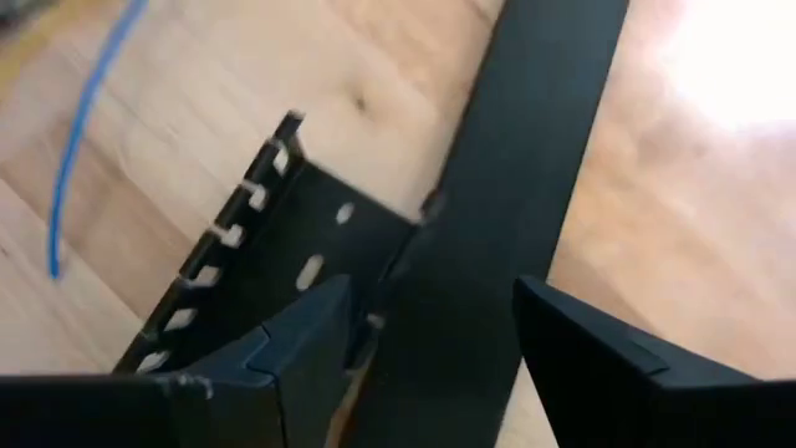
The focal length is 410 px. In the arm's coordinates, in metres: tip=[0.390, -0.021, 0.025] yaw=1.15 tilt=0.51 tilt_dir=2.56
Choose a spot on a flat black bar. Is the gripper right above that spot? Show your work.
Flat black bar: at (522, 176)
Where the gripper would land: (420, 290)
Gap right in the image ≈ 0.039 m
Gap up in the image ≈ 0.043 m
Image right, in the arm's axes = (cos(yaw), sin(yaw)) = (cos(1.15), sin(1.15)) = (0.408, 0.913)
Image up, in the arm's axes = (-sin(yaw), cos(yaw)) = (-0.913, 0.408)
Move = gap right × image right + gap up × image up = 0.039 × (0.408, 0.913) + 0.043 × (-0.913, 0.408) = (-0.023, 0.053) m
New position = tip + move = (0.390, -0.021) + (-0.023, 0.053) = (0.367, 0.032) m
Distance to move = √((-0.023)² + 0.053²) = 0.058 m
Lined up (within 0.02 m)? 0.058 ≥ 0.02, so no
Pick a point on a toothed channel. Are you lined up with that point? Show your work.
Toothed channel: at (268, 266)
Where the gripper would land: (420, 290)
Gap right in the image ≈ -0.053 m
Gap up in the image ≈ 0.008 m
Image right, in the arm's axes = (cos(yaw), sin(yaw)) = (cos(1.15), sin(1.15)) = (0.408, 0.913)
Image up, in the arm's axes = (-sin(yaw), cos(yaw)) = (-0.913, 0.408)
Move = gap right × image right + gap up × image up = -0.053 × (0.408, 0.913) + 0.008 × (-0.913, 0.408) = (-0.029, -0.045) m
New position = tip + move = (0.390, -0.021) + (-0.029, -0.045) = (0.361, -0.066) m
Distance to move = √((-0.029)² + (-0.045)²) = 0.054 m
Lined up (within 0.02 m)? 0.054 ≥ 0.02, so no
